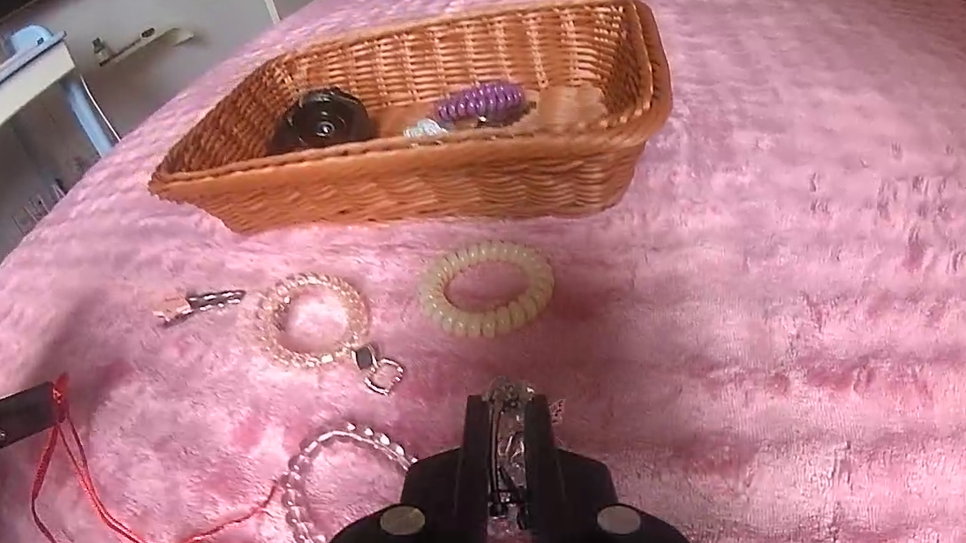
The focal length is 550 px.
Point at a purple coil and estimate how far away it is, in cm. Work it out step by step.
Position in the image: (497, 102)
Endpoints: (437, 103), (524, 101)
Apparent size = √((524 − 437)² + (103 − 101)²) = 87 px
Real size ≈ 5.1 cm
Distance = focal length × real size ÷ apparent size = 550 × 5.1 ÷ 87 = 32.2 cm
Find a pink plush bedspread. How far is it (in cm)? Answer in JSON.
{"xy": [889, 313], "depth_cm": 17.7}
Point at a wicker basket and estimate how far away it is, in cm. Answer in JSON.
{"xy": [590, 63], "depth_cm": 34.2}
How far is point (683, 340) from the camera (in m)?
0.19
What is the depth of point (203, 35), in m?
1.73
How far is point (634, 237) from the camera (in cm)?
24.0
